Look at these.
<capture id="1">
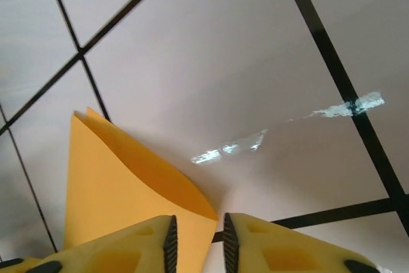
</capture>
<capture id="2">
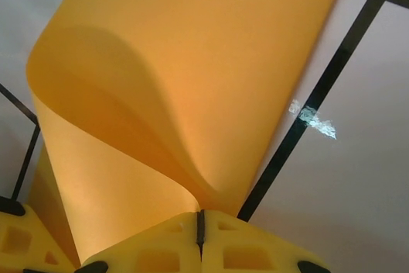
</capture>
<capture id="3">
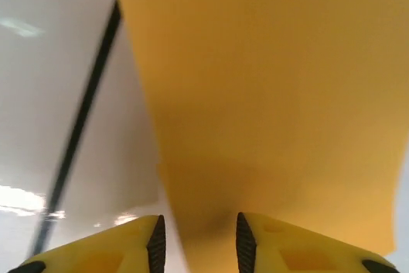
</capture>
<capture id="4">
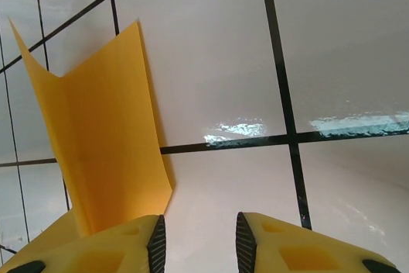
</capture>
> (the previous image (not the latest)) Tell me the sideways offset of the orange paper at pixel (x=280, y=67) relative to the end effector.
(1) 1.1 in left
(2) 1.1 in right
(2) 1.1 in right
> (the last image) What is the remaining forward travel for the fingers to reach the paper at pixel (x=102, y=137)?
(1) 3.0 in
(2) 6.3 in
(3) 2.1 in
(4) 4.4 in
(4) 4.4 in
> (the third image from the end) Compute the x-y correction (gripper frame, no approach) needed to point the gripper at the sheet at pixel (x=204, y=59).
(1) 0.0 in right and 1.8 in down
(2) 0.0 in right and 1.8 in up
(2) 0.0 in right and 1.8 in up
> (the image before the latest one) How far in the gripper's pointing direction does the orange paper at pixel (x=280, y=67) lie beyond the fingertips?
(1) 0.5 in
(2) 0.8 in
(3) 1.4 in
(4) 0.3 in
(3) 1.4 in
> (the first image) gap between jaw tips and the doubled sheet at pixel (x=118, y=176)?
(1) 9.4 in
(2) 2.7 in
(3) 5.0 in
(2) 2.7 in
